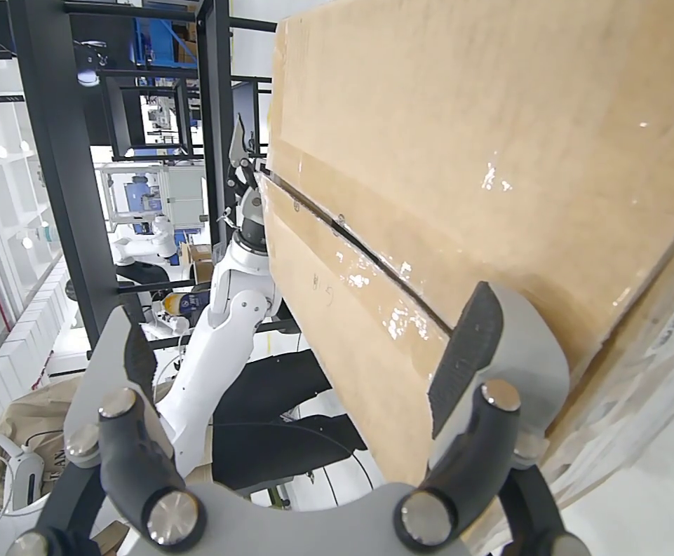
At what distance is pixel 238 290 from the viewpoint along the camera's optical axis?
45.9 centimetres

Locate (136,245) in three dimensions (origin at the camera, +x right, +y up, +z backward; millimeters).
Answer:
(-923, 139, -1481)

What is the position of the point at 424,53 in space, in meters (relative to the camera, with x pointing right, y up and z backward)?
(0.032, 0.082, -0.121)

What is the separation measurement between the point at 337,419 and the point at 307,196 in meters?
0.960

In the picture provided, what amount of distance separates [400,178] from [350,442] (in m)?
1.023

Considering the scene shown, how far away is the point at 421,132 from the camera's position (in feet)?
0.422

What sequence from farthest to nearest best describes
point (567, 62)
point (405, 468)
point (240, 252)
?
point (240, 252)
point (405, 468)
point (567, 62)

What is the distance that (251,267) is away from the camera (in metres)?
0.445

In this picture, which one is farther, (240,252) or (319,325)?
(240,252)

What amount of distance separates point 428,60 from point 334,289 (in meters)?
0.135

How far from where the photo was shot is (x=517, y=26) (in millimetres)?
89

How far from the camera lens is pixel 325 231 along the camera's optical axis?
21.3 centimetres

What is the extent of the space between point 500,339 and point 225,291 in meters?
0.427

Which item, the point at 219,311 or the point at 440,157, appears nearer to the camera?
the point at 440,157

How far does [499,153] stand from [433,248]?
1.68 inches

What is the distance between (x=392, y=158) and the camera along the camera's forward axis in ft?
0.479

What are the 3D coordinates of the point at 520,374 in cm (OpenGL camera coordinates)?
(4.1, -2.2, -7.9)

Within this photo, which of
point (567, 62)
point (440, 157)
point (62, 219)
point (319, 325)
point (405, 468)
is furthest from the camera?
point (62, 219)

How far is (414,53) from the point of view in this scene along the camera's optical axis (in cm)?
12.5

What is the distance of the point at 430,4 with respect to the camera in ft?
0.374

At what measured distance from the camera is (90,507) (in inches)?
2.65

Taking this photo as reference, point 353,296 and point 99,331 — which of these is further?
point 99,331

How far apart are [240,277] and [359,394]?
0.290m
